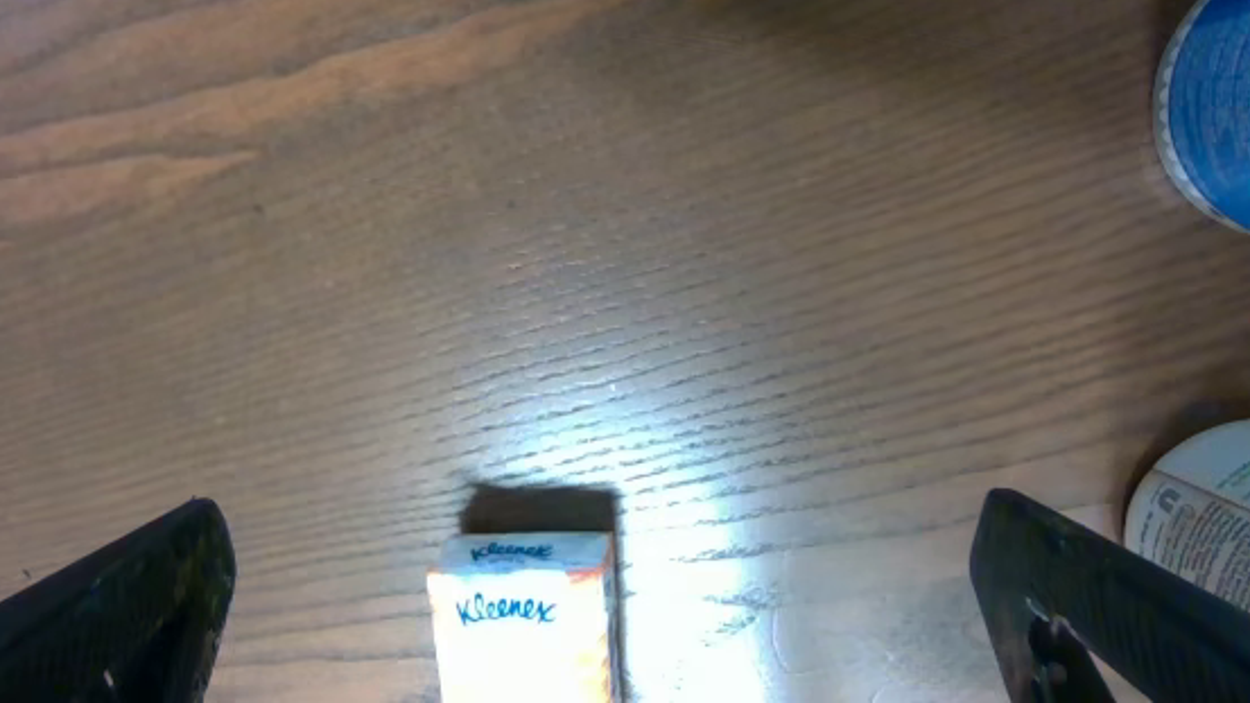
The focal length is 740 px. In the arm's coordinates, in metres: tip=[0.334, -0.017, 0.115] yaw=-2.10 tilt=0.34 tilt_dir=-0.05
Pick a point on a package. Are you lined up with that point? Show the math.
Package: pixel (518, 586)
Where the gripper would land: (659, 357)
Error right in the image ≈ -0.037 m
Error up in the image ≈ -0.063 m
Image right, in the arm's axes = (cos(yaw), sin(yaw)) = (cos(-2.10), sin(-2.10)) = (-0.505, -0.863)
Image up, in the arm's axes = (-sin(yaw), cos(yaw)) = (0.863, -0.505)
Move = error right * image right + error up * image up = -0.037 * (-0.505, -0.863) + (-0.063) * (0.863, -0.505) = (-0.036, 0.064) m
Target = tip + move = (0.334, -0.017) + (-0.036, 0.064) = (0.298, 0.047) m
Length of the move = sqrt((-0.036)^2 + 0.064^2) = 0.073 m
Lined up (within 0.02 m)? 0.073 >= 0.02, so no
